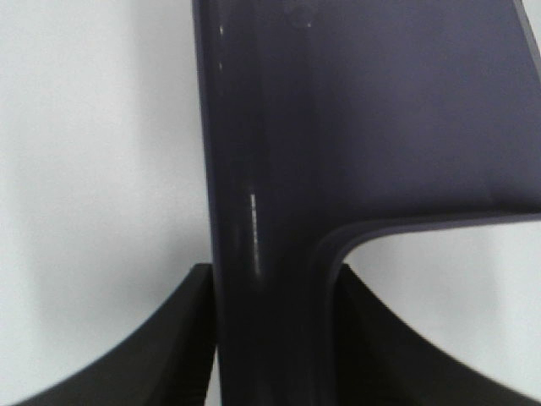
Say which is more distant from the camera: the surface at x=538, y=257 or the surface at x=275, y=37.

The surface at x=538, y=257, it's more distant.

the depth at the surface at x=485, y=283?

It's 16.1 cm away.

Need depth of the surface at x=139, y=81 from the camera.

14.8 cm from the camera.

